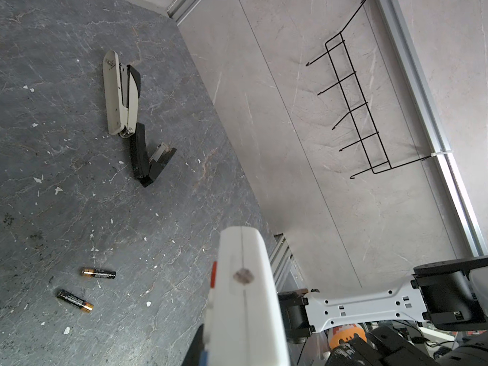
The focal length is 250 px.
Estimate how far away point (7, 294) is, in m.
0.266
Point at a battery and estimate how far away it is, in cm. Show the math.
Location: (64, 295)
Edges: (58, 292), (91, 309)
Apparent span = √((91 - 58)² + (309 - 292)²) = 37 px
Physical span ≈ 4.4 cm
Distance from the camera = focal length × physical span / apparent span = 250 × 4.4 / 37 = 29.7 cm
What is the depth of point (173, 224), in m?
0.478
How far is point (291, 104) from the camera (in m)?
0.703
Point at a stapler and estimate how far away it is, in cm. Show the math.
Location: (120, 76)
Edges: (103, 59), (158, 174)
Apparent span = √((158 - 103)² + (174 - 59)²) = 127 px
Physical span ≈ 22.6 cm
Distance from the camera = focal length × physical span / apparent span = 250 × 22.6 / 127 = 44.5 cm
